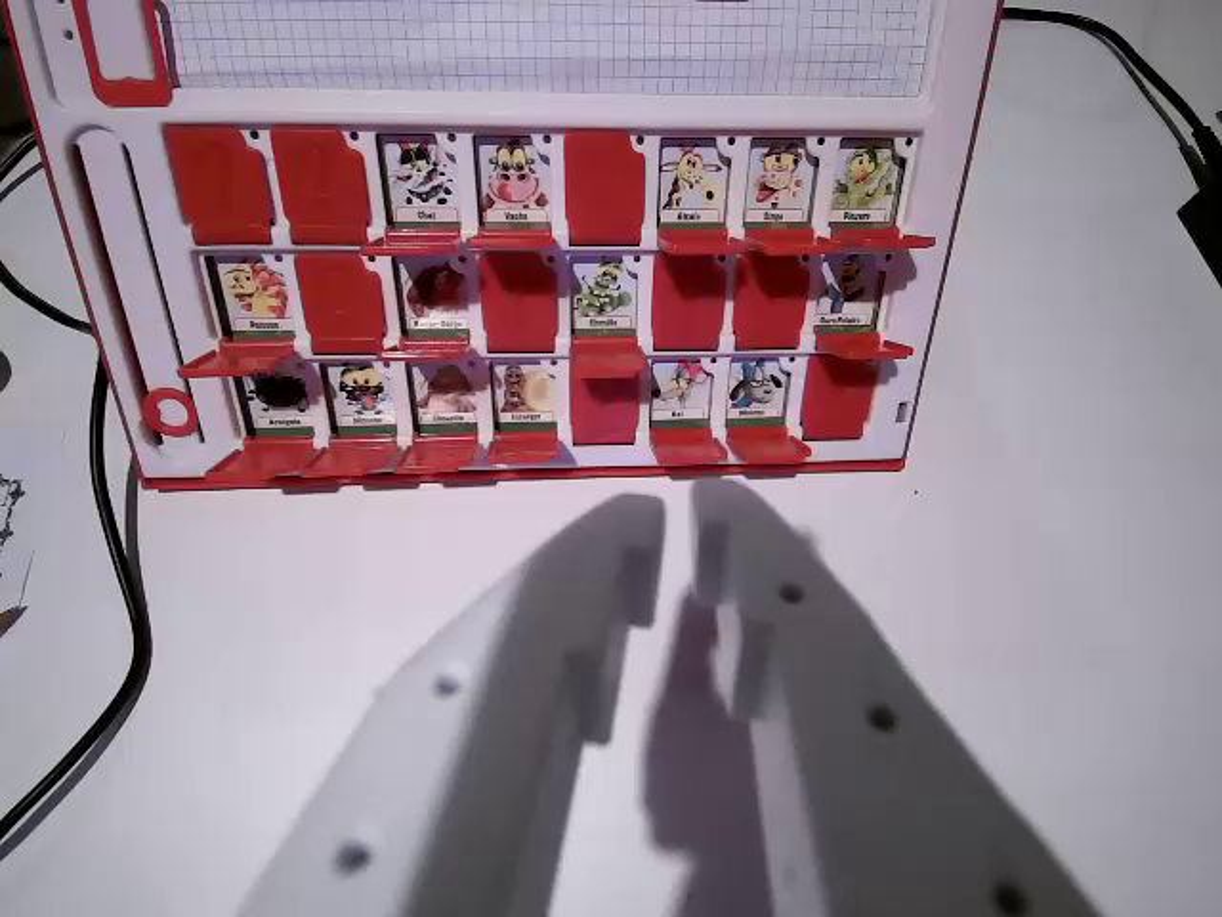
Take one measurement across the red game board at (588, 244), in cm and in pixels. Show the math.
Physical span ≈ 30.6 cm
Edge pixels: (71, 244), (949, 244)
Span in pixels = 949 - 71 = 878 px
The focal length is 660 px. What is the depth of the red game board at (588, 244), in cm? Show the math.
Depth = focal length × physical span / span in pixels = 660 × 30.6 / 878 = 23.0 cm
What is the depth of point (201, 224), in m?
0.223
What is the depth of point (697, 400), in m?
0.272
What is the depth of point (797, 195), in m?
0.241
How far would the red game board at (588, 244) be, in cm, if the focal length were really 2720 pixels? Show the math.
Depth = focal length × physical span / span in pixels = 2720 × 30.6 / 878 = 94.8 cm
